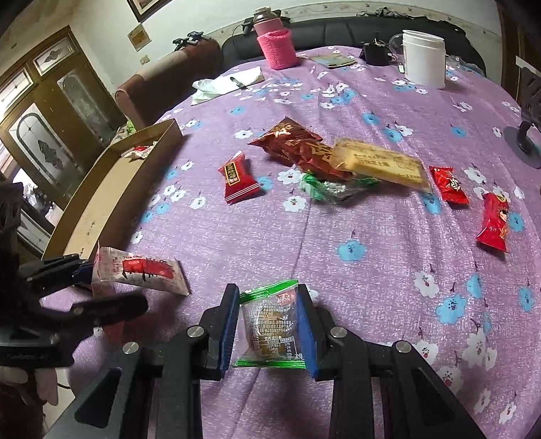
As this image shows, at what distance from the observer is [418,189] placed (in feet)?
0.50

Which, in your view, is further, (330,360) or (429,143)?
(429,143)

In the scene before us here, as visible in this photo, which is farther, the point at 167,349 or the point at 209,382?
the point at 209,382

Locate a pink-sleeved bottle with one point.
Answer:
(276, 41)

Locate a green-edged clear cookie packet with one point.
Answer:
(271, 328)

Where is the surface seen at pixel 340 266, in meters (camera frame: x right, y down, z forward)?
(0.047, 0.032, 0.141)

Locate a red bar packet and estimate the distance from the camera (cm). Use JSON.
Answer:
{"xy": [240, 181], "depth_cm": 20.0}

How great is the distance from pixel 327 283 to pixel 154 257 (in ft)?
0.54

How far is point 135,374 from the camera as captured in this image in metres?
0.05

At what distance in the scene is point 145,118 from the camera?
3.717 feet

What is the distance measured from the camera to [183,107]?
464mm

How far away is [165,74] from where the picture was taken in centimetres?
111.7

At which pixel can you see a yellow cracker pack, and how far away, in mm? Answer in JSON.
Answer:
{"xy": [382, 164], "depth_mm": 152}

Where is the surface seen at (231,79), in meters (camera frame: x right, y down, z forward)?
(-0.100, -0.380, 0.497)

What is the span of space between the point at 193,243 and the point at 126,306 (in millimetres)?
90

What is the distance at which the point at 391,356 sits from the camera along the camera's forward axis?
0.197 feet

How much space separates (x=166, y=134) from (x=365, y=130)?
0.29 m

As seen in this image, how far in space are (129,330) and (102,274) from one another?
2.71 inches

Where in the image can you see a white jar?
(423, 58)

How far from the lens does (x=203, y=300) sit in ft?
0.50

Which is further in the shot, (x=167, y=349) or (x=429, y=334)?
(x=429, y=334)

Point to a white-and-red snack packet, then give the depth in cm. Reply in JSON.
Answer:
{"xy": [139, 270], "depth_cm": 14.0}

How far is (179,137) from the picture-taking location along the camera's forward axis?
34.3 centimetres
